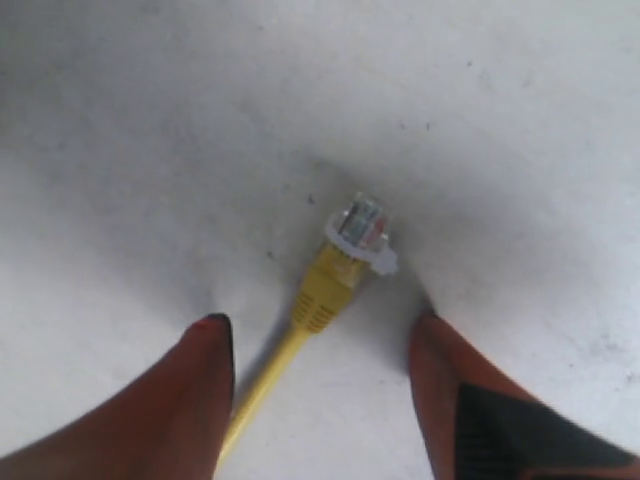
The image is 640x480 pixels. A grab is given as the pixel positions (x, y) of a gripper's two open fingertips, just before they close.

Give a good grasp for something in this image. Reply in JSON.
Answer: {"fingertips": [[251, 226], [461, 279]]}

